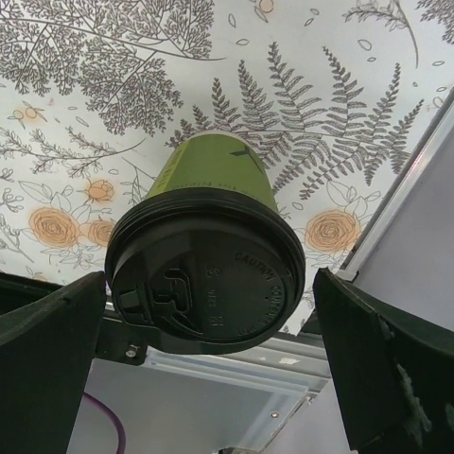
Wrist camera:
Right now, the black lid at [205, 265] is 0.006m from the gripper tips.
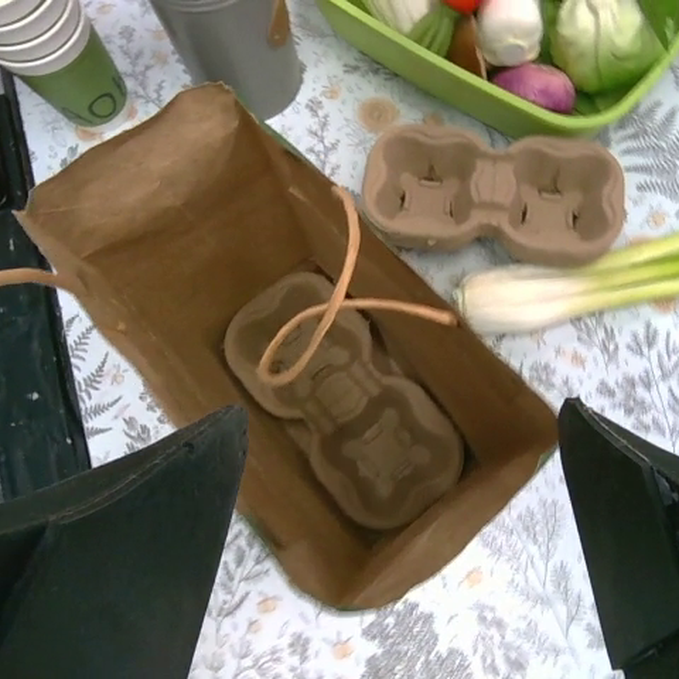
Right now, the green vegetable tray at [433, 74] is 0.430m from the gripper tips.
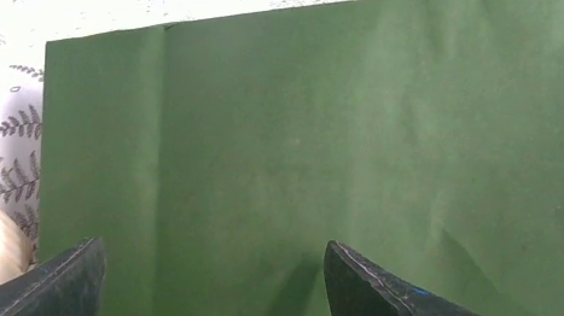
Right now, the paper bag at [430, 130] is 0.082m from the gripper tips.
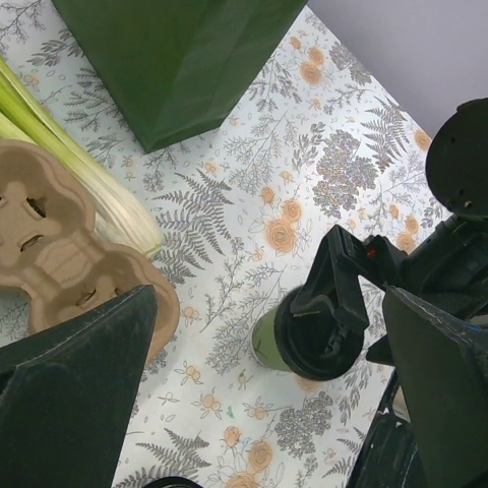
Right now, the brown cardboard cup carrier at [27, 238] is 0.285m from the gripper tips.
